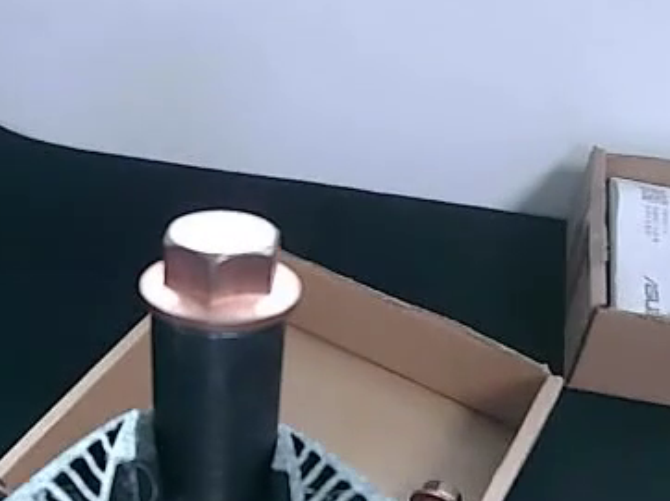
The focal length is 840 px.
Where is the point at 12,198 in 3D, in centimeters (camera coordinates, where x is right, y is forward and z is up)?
(-18.2, 46.0, 3.0)

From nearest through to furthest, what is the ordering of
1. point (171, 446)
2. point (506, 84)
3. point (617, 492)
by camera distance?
point (171, 446)
point (617, 492)
point (506, 84)

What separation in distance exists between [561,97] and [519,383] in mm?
151

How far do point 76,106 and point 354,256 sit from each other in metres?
0.181

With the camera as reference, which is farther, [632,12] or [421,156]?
[421,156]

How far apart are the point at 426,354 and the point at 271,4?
0.184m

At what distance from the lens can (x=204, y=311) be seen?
10.8cm

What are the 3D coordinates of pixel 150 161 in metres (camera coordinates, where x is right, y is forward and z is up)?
(-0.108, 0.489, 0.053)

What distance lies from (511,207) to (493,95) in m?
0.070

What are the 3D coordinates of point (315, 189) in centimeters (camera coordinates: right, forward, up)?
(-1.1, 47.9, 3.4)

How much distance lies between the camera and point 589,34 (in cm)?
39.7

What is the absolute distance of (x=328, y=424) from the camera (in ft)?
1.172

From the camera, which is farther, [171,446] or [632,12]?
[632,12]

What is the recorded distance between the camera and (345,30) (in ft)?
1.356

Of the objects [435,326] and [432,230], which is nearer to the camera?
[435,326]

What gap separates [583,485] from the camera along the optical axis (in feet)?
1.134

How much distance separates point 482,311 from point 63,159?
0.837ft

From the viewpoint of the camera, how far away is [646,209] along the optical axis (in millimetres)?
407

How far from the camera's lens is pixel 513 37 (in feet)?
1.321

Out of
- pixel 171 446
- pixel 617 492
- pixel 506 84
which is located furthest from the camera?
pixel 506 84

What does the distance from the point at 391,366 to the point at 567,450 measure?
0.079 m

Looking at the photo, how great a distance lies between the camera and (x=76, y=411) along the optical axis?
30.9 cm

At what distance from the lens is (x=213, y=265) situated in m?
0.106
